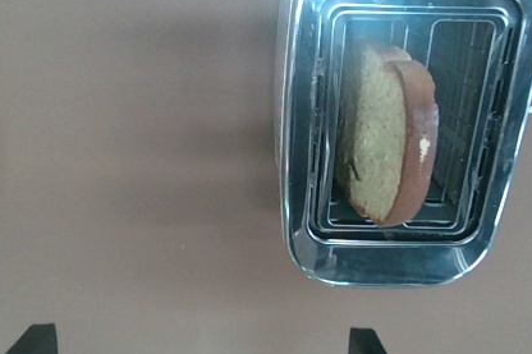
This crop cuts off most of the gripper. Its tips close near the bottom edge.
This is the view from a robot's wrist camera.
Q: What's the depth to the bread in centimetres? Roughly is fine.
A: The camera is 28 centimeters from the bread.
Q: To point my fingers straight at the bread, up or down in my image?
A: It has to go up to point at the bread.
Q: Tell me whether the bread sits left of the fingers. (Y/N)
A: N
